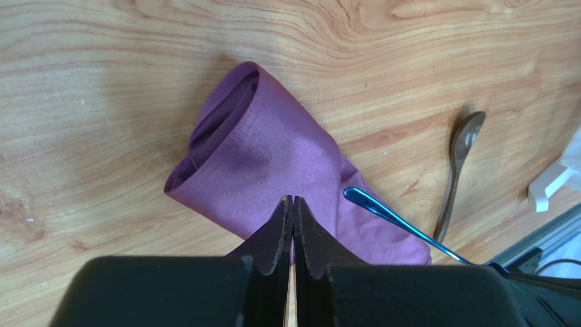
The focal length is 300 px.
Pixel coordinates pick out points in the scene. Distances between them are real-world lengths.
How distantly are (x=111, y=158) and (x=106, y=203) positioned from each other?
2.6 centimetres

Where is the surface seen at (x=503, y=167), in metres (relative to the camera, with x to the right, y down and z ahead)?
(0.257, 0.002, 0.359)

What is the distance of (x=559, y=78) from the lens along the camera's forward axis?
339mm

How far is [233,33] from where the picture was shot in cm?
15.4

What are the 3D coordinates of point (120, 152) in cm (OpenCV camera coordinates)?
(-9.0, -0.7, 15.1)

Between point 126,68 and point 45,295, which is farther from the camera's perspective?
point 45,295

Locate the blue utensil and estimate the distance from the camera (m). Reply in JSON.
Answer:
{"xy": [396, 220], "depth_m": 0.261}

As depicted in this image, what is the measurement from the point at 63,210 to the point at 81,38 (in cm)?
8.5

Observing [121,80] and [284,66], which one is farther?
[284,66]

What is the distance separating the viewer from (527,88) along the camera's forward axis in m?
0.314

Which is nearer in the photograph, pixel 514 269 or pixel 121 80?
pixel 121 80

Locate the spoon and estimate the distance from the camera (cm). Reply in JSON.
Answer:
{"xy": [464, 140], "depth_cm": 27.6}

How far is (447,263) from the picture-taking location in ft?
1.270

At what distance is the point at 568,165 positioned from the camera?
1.226 feet

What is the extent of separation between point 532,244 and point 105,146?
2.179 ft

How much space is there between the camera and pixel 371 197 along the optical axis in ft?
0.804

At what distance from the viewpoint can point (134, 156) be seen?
0.155m

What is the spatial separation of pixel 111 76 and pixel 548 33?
38.5 cm

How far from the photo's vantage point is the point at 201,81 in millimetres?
156
